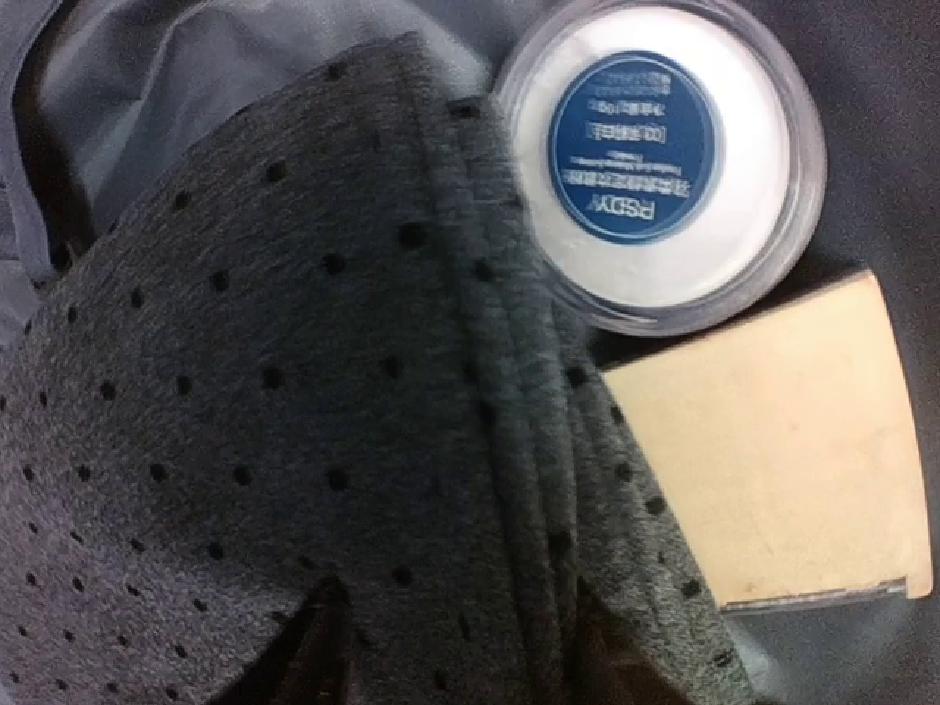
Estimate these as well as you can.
To the gripper's fingertips, which is closer: the white lid at (742,243) or the grey perforated cloth at (294,411)? Answer: The grey perforated cloth.
If the grey perforated cloth at (294,411) stays put, which way does the beige card at (764,470) go to reach it, right or left? Answer: Left.
If the grey perforated cloth at (294,411) were picked up and set down at the round jar at (658,162), which way would it have moved across the image: left or right? Answer: Right.
Starting from the beige card at (764,470), which way in the image do you go to reach the round jar at (658,162): up or down? Answer: Up.
